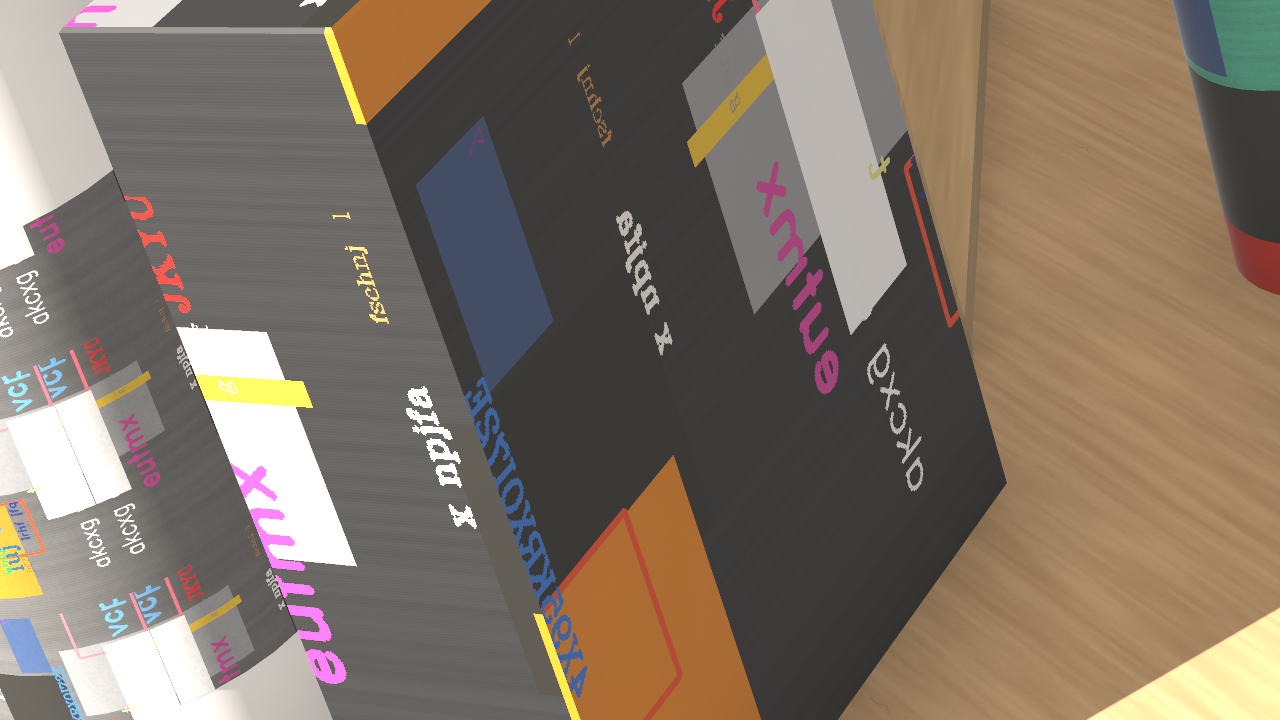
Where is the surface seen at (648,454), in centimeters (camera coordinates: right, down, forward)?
(0.2, 1.8, 76.3)

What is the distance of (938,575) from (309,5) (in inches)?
9.43

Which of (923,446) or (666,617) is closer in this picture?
(666,617)

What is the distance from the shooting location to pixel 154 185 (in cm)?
72.0

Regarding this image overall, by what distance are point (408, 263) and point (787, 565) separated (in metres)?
0.14

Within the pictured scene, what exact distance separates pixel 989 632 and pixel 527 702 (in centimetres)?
13.0

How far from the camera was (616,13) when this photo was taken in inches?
29.38

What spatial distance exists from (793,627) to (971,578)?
63 mm

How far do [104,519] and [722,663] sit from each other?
129 millimetres

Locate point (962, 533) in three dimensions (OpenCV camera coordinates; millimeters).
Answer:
(71, 38, 870)

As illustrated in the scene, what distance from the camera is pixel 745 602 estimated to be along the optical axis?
79.5cm

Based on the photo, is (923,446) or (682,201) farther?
(923,446)

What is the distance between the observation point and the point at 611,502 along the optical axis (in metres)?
0.75

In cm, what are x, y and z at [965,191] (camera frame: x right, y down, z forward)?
(8.1, -4.2, 99.0)

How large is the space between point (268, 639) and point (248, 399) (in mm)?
107

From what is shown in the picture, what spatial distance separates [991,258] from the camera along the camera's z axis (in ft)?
3.19

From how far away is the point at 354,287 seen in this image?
709 millimetres

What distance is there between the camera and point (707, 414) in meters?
0.78

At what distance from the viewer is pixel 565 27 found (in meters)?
0.73

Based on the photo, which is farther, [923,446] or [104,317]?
[923,446]

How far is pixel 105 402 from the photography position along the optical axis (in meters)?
0.80
